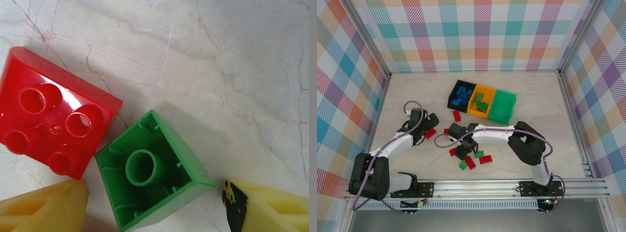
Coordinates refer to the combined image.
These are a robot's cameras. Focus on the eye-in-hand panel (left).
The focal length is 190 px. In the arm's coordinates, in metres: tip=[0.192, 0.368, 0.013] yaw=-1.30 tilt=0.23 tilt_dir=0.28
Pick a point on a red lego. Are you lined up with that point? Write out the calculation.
Red lego: pixel (53, 111)
Where the gripper would land: (155, 188)
Gap right in the picture ≈ -0.036 m
Gap up in the picture ≈ 0.043 m
Picture right, in the arm's axes = (cos(yaw), sin(yaw)) = (cos(-1.30), sin(-1.30)) = (0.267, -0.964)
Picture up, in the arm's axes = (-sin(yaw), cos(yaw)) = (0.964, 0.267)
Move = gap right * picture right + gap up * picture up = -0.036 * (0.267, -0.964) + 0.043 * (0.964, 0.267) = (0.032, 0.046) m
Goal = tip + move = (0.192, 0.368) + (0.032, 0.046) = (0.224, 0.414) m
Length of the move = sqrt(0.032^2 + 0.046^2) = 0.056 m
Lined up (within 0.02 m)? 0.056 >= 0.02, so no
